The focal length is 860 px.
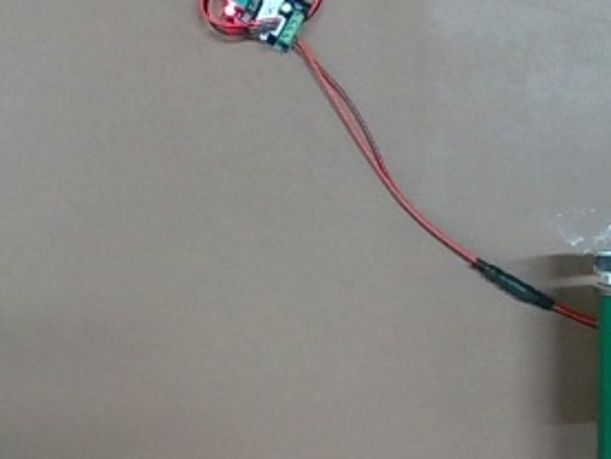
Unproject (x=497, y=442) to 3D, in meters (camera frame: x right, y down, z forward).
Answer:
(0.132, 0.148, 0.594)

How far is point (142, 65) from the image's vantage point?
0.568m

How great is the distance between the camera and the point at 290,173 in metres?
0.577

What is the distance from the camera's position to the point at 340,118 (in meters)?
0.575

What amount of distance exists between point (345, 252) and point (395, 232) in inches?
1.43

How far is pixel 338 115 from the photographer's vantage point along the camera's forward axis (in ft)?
1.885

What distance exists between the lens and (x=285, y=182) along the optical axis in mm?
577

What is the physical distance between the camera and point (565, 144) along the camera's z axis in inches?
22.85

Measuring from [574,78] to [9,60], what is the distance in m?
0.373

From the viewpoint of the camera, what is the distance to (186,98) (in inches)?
22.47

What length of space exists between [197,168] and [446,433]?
0.819 ft

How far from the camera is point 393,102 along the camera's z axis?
1.887 ft

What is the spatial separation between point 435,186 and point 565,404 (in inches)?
6.90

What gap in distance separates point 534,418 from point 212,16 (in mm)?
347

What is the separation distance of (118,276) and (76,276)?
29mm

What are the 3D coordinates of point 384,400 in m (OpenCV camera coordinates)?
(0.054, 0.118, 0.590)

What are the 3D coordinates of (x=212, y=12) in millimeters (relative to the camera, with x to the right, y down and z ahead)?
(-61, -141, 563)

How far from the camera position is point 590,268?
0.587 metres
